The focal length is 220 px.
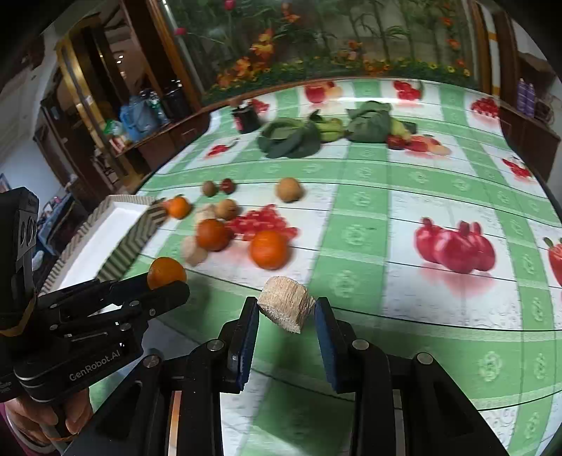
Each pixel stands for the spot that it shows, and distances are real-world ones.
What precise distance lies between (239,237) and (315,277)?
94 millimetres

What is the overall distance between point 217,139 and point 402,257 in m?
0.50

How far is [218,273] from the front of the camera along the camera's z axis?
0.639 ft

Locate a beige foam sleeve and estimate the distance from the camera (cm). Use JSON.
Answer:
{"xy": [286, 303], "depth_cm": 11.0}

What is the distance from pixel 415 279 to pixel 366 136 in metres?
0.23

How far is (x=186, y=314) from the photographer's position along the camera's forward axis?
0.17 meters

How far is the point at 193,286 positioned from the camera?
0.19 metres

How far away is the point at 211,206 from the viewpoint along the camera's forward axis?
23.8 cm

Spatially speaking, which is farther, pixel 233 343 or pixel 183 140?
pixel 183 140

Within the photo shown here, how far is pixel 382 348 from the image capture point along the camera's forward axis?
12.0cm

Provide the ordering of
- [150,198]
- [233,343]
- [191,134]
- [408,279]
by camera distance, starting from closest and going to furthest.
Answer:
[233,343]
[408,279]
[150,198]
[191,134]

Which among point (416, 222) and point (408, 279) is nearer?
point (408, 279)

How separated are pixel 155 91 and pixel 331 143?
1.60 meters

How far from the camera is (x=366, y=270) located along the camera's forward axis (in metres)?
0.16

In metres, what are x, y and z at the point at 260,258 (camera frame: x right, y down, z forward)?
(-0.017, 0.007, 0.169)

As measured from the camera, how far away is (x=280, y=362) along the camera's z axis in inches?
5.18

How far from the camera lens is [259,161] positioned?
1.038 feet

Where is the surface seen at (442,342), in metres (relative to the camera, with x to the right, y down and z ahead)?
(0.108, 0.063, 0.108)
